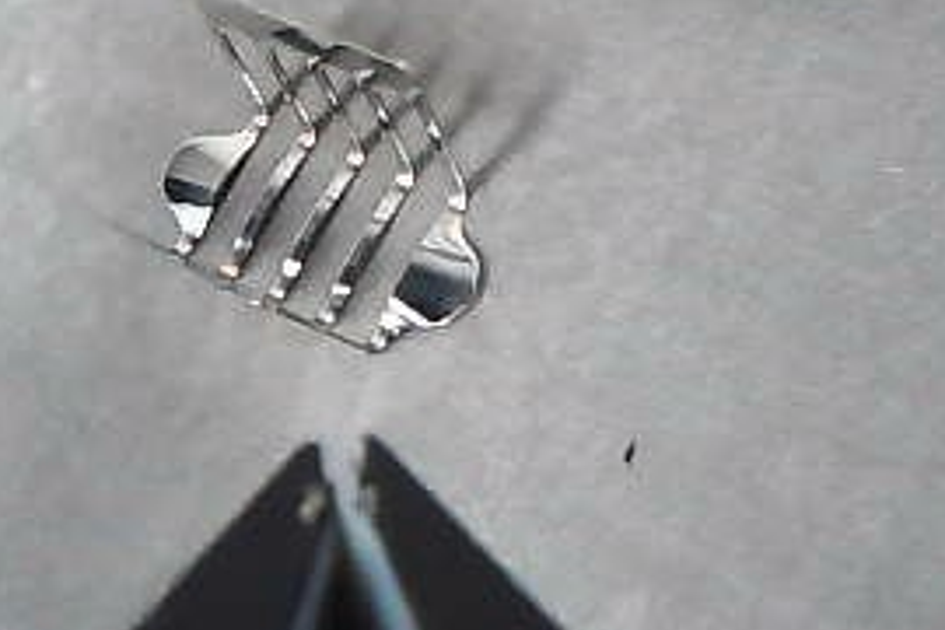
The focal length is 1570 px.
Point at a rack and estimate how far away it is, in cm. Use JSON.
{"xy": [323, 197], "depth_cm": 47.7}
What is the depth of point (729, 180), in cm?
43.1
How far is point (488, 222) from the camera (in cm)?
45.4
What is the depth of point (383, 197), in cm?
47.0
